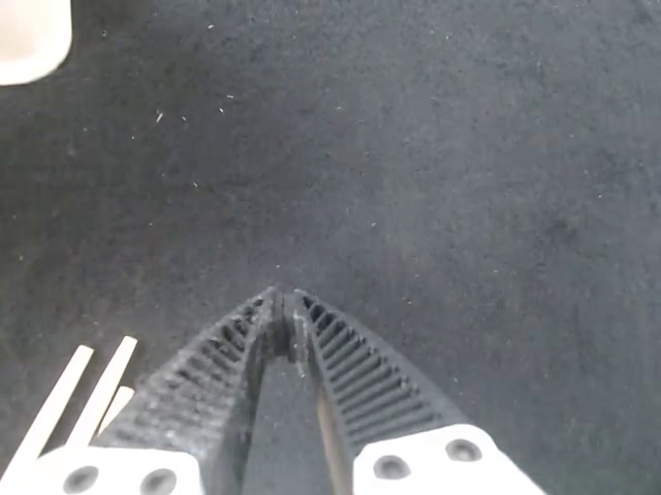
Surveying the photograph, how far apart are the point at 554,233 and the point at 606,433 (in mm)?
65

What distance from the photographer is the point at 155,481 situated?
0.243 feet

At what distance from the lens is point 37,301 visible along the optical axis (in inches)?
5.93

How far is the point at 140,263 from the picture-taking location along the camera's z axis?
0.506ft

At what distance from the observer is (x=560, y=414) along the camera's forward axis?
149 mm

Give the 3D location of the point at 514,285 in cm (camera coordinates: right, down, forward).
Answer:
(6.3, 1.5, 15.7)

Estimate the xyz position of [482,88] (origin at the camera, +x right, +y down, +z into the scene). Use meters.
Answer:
(0.058, -0.055, 0.171)

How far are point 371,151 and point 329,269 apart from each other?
4.5 cm

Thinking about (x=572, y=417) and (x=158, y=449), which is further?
(x=572, y=417)

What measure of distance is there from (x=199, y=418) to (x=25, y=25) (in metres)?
0.155

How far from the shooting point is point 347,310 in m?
0.153

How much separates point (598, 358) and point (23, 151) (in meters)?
0.204

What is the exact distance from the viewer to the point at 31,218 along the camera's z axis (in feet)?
0.513

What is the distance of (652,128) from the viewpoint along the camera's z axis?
0.170m

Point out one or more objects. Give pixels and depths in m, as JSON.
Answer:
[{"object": "basket", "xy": [29, 41], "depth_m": 0.165}]

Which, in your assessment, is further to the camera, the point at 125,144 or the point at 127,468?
the point at 125,144

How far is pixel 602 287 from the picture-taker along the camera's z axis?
157 millimetres

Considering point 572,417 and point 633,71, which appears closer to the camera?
point 572,417
